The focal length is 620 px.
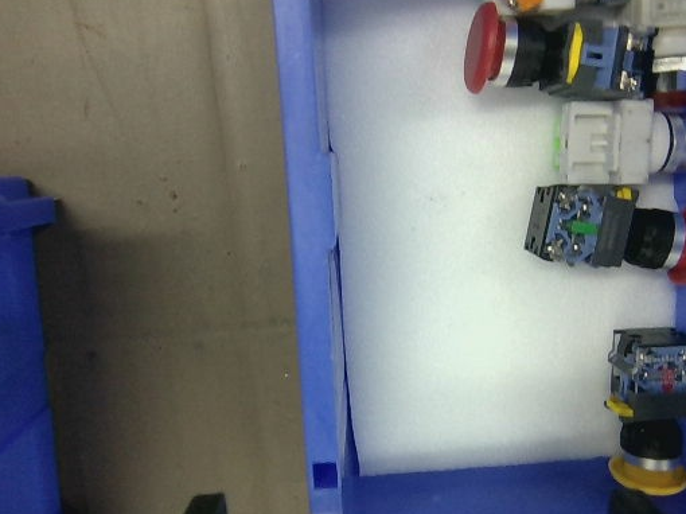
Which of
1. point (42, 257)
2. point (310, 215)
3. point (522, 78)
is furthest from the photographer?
point (42, 257)

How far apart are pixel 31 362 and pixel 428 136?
8.72 inches

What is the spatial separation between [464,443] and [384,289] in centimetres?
9.4

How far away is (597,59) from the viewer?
245 millimetres

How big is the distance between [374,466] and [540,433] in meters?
0.09

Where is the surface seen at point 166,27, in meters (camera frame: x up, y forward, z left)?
(0.108, 0.300, 0.083)

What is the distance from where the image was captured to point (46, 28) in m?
0.30

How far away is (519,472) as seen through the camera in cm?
32.0

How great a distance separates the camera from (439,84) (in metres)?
0.29

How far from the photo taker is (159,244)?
0.32 metres

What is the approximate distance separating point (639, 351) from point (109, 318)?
10.32 inches

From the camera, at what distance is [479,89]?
267 millimetres

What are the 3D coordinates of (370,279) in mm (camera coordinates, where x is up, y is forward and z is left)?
(-11, 311, -14)

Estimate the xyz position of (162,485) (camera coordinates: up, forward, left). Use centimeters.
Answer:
(-12.5, 34.2, 9.9)

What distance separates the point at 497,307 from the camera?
321 millimetres

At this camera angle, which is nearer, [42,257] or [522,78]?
[522,78]

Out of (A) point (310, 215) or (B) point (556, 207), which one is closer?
(A) point (310, 215)

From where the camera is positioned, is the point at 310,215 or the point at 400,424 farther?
the point at 400,424

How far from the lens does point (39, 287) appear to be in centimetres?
32.0

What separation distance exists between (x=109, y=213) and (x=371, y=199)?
0.428 ft

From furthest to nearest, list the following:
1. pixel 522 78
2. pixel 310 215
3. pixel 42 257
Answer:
pixel 42 257
pixel 522 78
pixel 310 215

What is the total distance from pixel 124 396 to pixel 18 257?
0.293 ft

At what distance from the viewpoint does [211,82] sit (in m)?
0.30
